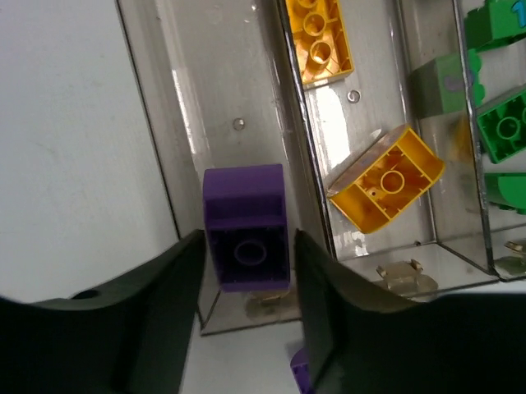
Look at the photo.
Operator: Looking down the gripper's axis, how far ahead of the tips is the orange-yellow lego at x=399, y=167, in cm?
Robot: 4.8 centimeters
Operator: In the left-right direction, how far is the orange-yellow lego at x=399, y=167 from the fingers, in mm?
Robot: right by 83 millimeters
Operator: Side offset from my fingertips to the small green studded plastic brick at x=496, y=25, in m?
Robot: right by 0.131 meters
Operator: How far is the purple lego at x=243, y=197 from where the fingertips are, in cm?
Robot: 2.0 centimeters
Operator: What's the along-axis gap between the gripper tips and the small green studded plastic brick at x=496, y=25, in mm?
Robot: 102 millimeters
